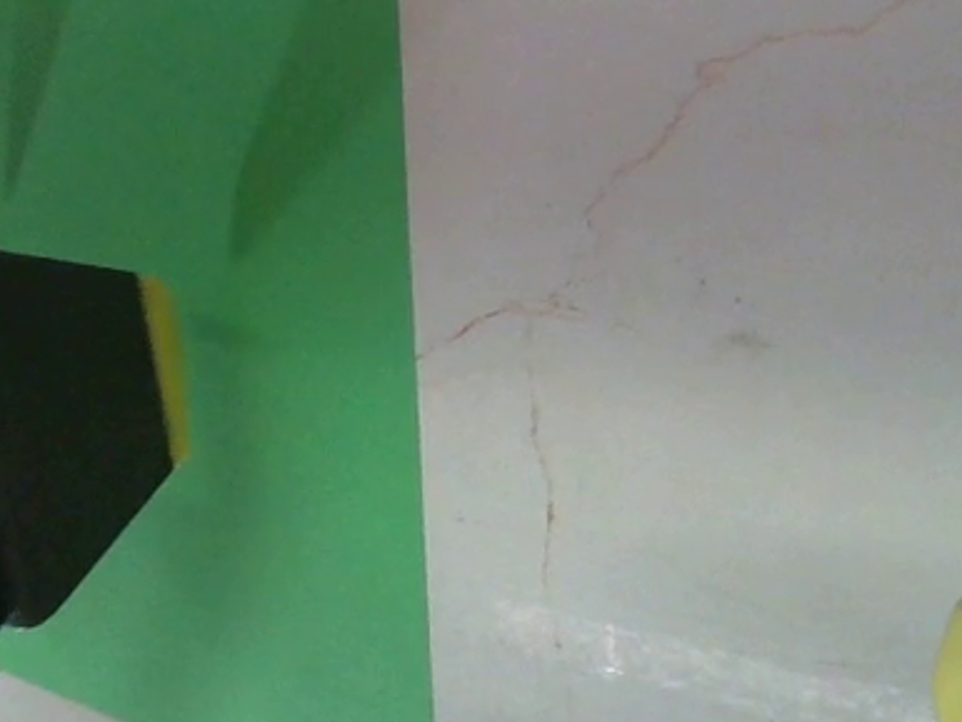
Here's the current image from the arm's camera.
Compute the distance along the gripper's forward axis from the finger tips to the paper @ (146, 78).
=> 14.2 cm along the approach axis.
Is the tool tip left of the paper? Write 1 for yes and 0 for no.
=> 0
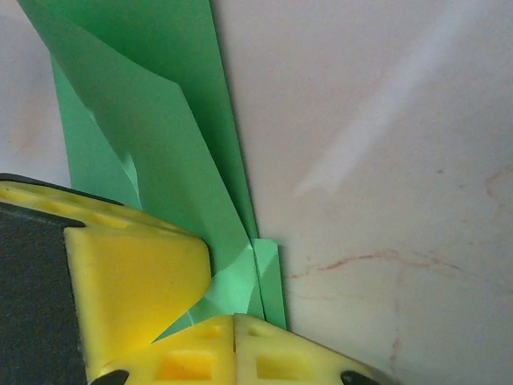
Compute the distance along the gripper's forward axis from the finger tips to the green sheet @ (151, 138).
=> 3.4 cm along the approach axis.
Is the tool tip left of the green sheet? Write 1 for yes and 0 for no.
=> 0
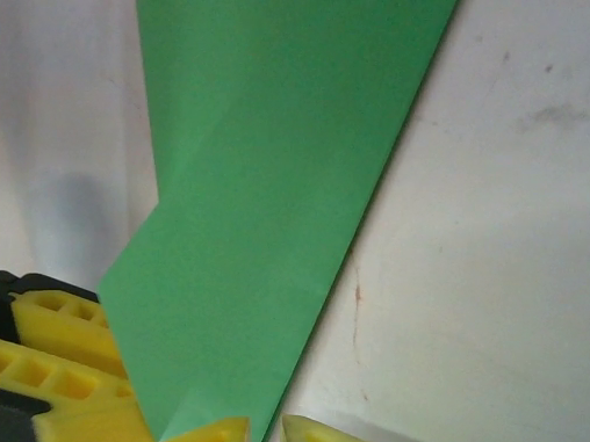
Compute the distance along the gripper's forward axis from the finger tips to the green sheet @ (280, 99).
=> 3.1 cm along the approach axis.
